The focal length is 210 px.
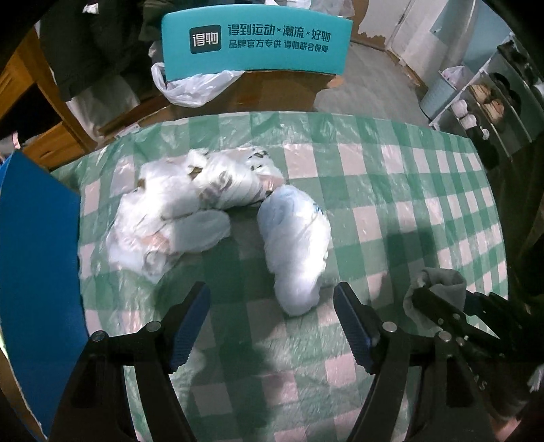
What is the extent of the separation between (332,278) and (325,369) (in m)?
0.088

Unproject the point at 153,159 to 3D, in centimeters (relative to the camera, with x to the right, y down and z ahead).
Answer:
(-10.7, -6.3, 16.1)

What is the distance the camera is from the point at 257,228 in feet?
0.578

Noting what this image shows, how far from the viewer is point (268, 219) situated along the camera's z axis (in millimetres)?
151

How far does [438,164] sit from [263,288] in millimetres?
298

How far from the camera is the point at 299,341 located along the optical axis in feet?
0.524

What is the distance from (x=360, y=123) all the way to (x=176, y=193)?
205 millimetres

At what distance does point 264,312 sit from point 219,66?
37.4 centimetres

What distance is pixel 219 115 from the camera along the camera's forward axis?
17.8 centimetres

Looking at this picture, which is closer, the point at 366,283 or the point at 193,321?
the point at 193,321

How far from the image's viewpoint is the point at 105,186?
15.5 centimetres

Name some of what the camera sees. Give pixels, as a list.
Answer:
- teal shipping box (256, 38)
- open rack (490, 106)

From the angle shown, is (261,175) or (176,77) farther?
(176,77)

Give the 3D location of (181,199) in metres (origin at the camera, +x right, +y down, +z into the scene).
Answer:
(-0.060, -0.020, 0.130)

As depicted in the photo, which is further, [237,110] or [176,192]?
[237,110]

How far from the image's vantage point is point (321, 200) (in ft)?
0.630

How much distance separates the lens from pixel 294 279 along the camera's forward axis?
0.459ft

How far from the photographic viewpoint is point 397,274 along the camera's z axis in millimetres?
189
